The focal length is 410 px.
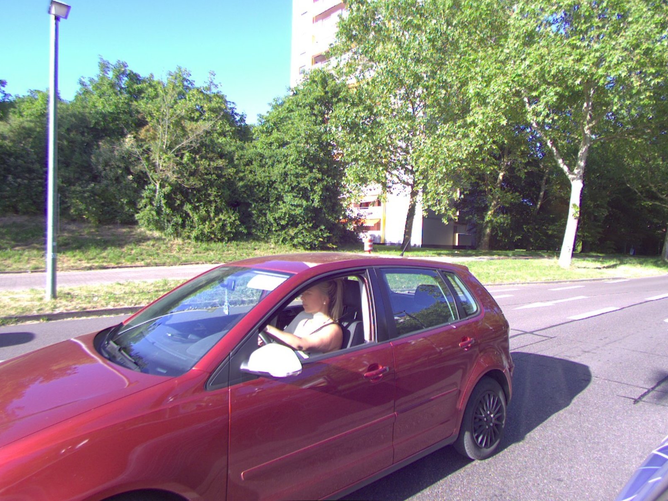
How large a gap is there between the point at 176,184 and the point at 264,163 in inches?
205

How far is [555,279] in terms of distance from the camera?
59.6 feet

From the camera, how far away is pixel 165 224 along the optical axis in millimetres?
19125

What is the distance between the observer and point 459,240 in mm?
49485

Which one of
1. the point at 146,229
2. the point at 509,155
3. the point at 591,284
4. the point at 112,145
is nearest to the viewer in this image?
the point at 591,284

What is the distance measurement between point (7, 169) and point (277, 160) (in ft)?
40.5

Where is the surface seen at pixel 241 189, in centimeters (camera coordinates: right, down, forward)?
(-486, -310, 2178)

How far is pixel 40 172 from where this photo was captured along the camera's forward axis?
60.1 ft

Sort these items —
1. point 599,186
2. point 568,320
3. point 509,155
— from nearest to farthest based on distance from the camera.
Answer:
point 568,320 < point 509,155 < point 599,186

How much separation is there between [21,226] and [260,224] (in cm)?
1016

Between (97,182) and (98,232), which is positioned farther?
(97,182)

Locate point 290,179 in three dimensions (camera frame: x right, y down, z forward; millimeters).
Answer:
(-2322, -3653, 22173)

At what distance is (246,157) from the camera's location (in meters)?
22.8

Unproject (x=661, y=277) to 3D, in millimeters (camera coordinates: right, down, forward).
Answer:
(16943, 1320, 21479)

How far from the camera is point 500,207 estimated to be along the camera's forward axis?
140 ft

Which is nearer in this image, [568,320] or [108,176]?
[568,320]

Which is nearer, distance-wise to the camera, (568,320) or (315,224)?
(568,320)

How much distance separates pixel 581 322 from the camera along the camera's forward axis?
851 cm

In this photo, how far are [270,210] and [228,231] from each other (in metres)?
2.47

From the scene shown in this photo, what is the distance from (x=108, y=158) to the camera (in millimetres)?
19256

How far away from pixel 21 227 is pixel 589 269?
86.6ft

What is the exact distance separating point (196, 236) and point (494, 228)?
28261 millimetres

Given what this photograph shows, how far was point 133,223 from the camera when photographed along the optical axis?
19.5m
